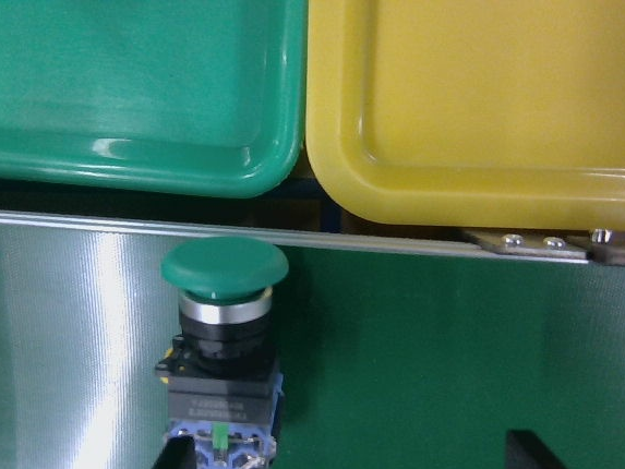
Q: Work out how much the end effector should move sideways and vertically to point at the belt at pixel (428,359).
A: Needs 3.1 cm right and 2.0 cm up to point at the belt at pixel (428,359).
